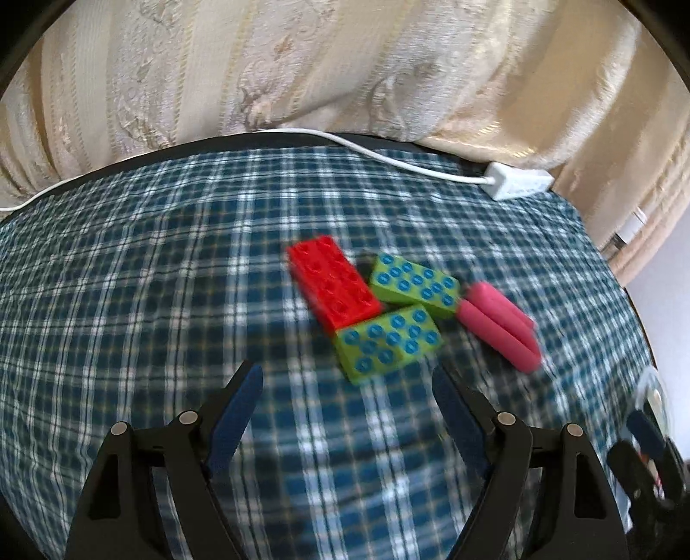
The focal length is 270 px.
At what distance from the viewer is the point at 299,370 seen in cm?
14.2

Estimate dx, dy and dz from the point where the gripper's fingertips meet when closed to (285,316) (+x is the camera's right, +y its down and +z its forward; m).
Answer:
(-0.037, -0.021, 0.029)

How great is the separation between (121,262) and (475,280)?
0.950 feet

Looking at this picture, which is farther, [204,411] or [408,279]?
[408,279]

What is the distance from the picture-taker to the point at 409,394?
14.3 centimetres

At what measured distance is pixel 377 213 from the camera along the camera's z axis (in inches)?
8.90

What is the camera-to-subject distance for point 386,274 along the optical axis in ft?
0.557

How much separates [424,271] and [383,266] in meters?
0.029

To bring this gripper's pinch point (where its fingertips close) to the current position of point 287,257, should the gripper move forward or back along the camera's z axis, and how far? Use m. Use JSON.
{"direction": "forward", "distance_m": 0.036}

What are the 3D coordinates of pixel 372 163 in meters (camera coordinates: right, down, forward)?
(0.030, -0.148, 0.279)

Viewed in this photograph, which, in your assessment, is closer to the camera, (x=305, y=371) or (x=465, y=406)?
(x=465, y=406)

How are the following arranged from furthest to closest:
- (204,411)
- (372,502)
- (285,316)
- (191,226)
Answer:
(191,226), (285,316), (372,502), (204,411)

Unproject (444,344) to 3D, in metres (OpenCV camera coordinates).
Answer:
(0.065, 0.034, 0.165)

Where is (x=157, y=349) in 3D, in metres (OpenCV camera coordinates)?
(-0.114, 0.034, 0.129)

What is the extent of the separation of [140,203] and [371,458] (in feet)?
0.937

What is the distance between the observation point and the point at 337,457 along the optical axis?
0.118 meters

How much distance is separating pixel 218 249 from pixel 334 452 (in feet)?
0.508

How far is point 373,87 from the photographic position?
0.221 metres

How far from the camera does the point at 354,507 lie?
10.3cm

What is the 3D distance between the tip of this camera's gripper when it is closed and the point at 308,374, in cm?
2.5

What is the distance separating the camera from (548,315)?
0.641 feet

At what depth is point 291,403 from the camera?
131mm

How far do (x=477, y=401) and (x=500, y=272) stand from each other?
17.5cm

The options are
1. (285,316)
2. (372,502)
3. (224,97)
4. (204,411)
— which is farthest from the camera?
(224,97)

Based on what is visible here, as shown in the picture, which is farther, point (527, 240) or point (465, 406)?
point (527, 240)

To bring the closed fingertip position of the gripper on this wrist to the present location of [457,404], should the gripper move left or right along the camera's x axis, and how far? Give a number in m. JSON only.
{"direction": "right", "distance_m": 0.040}

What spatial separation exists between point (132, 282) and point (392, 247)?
0.667 feet
